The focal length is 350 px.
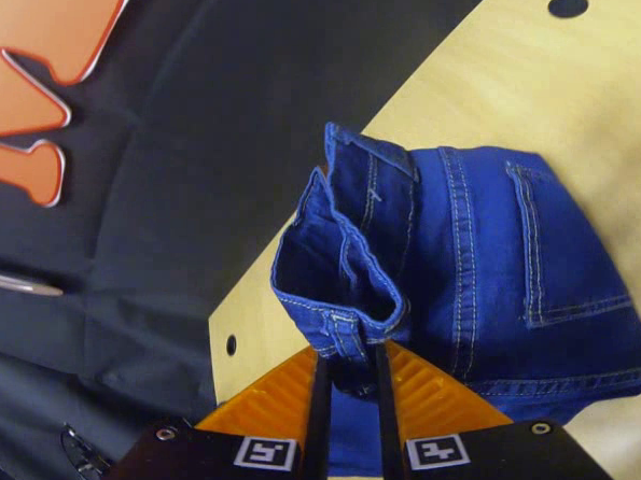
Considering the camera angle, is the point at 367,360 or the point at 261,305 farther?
the point at 261,305

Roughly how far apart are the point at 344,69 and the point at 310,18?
0.092m

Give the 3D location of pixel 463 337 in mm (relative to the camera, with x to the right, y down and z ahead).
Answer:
(63, 52, 140)

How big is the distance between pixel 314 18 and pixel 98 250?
1.747 ft

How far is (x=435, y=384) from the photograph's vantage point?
0.339 feet

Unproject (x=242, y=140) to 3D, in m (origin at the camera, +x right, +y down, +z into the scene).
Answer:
(-0.105, -0.148, 0.430)

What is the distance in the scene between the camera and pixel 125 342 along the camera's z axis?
2.502 feet

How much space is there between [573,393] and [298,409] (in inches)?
5.47

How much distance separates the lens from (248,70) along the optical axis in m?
0.345

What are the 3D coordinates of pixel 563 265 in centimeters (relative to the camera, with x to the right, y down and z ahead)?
(13.4, 2.0, 15.5)

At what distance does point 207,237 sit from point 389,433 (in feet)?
1.778

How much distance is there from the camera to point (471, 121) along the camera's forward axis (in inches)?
13.29

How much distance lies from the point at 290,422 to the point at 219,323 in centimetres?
75.4

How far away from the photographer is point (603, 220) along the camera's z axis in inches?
7.66

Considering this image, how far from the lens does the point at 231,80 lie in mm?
348

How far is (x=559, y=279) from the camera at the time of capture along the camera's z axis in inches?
5.93

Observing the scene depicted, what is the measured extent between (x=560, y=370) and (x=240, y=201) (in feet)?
1.607

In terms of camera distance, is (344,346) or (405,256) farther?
(405,256)

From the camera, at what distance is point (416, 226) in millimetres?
168

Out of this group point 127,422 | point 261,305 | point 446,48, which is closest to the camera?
point 446,48

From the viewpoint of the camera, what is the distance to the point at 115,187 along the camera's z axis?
1.375 feet

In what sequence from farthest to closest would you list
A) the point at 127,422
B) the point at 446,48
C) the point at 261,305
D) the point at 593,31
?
1. the point at 127,422
2. the point at 261,305
3. the point at 446,48
4. the point at 593,31

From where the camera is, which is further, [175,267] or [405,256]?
[175,267]
